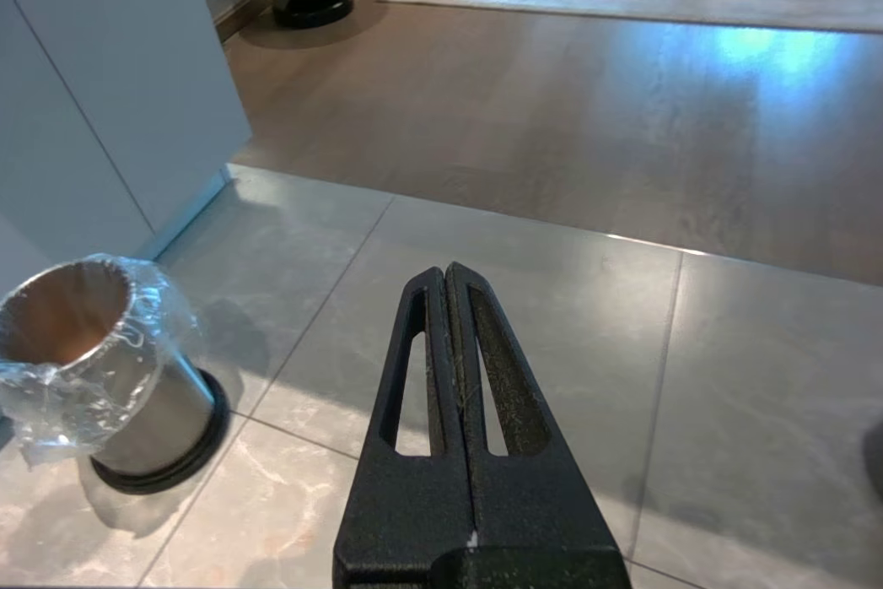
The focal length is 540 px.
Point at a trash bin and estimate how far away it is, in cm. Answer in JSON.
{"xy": [105, 395], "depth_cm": 62.0}
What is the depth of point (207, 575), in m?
0.710
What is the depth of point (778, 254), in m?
0.960
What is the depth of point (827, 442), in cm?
73.7
